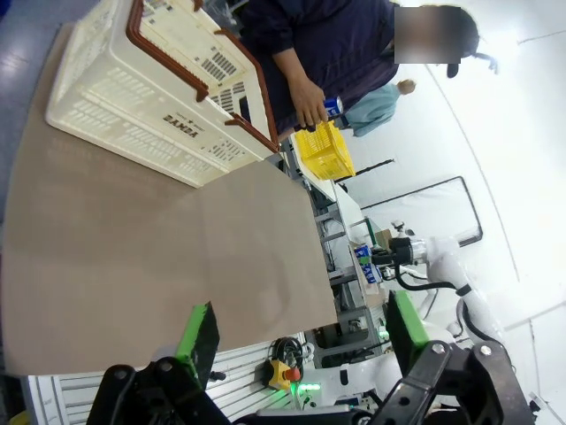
pixel (438,135) range from camera:
4.3 metres
pixel (555,229) depth (from camera):
3.3 metres
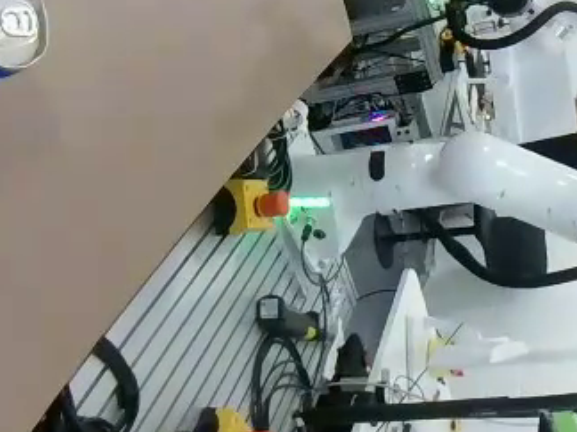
pixel (141,139) range from camera:
0.6 metres
pixel (294,265) depth (from camera):
1.1 metres
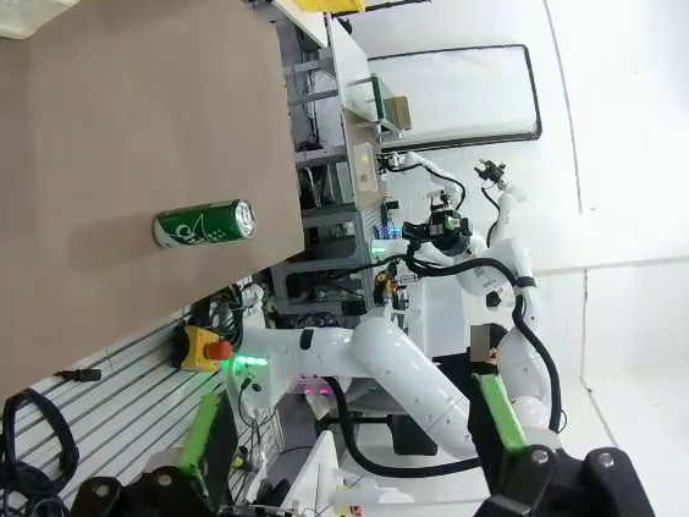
pixel (512,18) range from camera:
3.7 metres
pixel (27,105) depth (from camera):
0.4 metres
